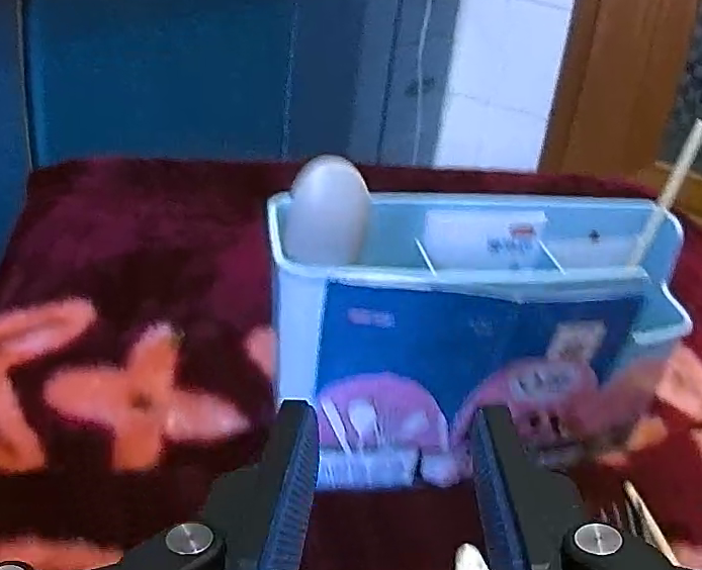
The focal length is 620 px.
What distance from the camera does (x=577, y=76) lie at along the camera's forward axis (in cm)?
141.2

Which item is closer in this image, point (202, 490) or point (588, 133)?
point (202, 490)

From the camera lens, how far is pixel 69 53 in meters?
0.554

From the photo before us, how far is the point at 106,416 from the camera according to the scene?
294 millimetres

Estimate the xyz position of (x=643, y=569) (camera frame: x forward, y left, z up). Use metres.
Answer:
(0.067, -0.036, -0.037)

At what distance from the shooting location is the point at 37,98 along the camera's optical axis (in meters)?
0.541

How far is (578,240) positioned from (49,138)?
1.718 feet

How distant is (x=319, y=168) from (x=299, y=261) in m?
0.034

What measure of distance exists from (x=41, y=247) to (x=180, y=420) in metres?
0.180

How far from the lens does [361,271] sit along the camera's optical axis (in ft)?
0.677

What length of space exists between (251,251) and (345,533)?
219mm

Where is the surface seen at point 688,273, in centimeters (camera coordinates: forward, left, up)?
(44.1, -26.4, 0.7)

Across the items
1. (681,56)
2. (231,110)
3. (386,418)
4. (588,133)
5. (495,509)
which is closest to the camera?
(495,509)

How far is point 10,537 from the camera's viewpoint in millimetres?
220

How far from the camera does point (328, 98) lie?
1.068m

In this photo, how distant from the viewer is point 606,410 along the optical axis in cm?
26.6

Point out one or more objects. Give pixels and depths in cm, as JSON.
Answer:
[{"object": "utensil holder", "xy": [474, 314], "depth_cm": 21.2}, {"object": "spoon", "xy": [327, 208], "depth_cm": 19.8}]

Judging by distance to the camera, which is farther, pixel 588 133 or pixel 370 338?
pixel 588 133
